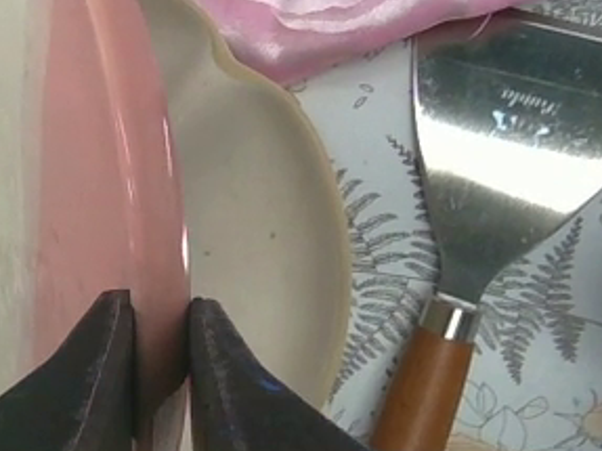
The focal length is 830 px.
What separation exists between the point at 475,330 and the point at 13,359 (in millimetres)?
161

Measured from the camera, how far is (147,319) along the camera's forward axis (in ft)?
0.437

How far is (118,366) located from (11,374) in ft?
0.327

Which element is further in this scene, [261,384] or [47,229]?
[47,229]

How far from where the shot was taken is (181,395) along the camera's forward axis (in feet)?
0.466

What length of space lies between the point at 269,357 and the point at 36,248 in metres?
0.132

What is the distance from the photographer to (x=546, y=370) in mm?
301

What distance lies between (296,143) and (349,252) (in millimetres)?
38

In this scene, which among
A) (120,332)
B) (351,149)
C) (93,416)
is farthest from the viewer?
(351,149)

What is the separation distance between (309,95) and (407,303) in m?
0.083

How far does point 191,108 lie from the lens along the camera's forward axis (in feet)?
0.888

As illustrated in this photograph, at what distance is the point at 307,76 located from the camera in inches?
11.62

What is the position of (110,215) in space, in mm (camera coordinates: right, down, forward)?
(-34, -2, 145)

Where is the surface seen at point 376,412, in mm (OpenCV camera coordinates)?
(27, 69, 315)

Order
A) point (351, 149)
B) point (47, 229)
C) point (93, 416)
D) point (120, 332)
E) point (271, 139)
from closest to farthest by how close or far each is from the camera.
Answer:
point (93, 416) < point (120, 332) < point (47, 229) < point (271, 139) < point (351, 149)

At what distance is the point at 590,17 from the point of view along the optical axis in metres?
0.284

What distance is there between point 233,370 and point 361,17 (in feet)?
0.620

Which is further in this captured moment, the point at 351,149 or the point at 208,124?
the point at 351,149

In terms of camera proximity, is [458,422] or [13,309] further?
[458,422]

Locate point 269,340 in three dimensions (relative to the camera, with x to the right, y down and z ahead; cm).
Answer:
(-1.2, 4.0, 29.1)

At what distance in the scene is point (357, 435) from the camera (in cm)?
31.8

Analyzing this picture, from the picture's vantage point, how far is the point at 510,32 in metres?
0.287

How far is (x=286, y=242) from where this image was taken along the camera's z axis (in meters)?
0.288
